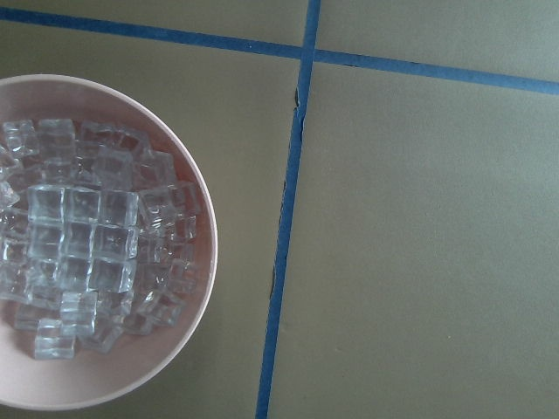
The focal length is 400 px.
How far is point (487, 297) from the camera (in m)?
0.347
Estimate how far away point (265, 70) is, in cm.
33.2
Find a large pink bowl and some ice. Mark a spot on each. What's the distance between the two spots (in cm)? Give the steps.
Large pink bowl: at (92, 379), depth ≈ 26.9 cm
Ice: at (53, 345), depth ≈ 28.3 cm
Offset across the image ≈ 3.8 cm
Depth offset = 28.3 - 26.9 = 1.4 cm
Distance = √(offset across the image² + depth offset²) = √(3.8² + 1.4²) = 4.0 cm
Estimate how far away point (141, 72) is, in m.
0.330
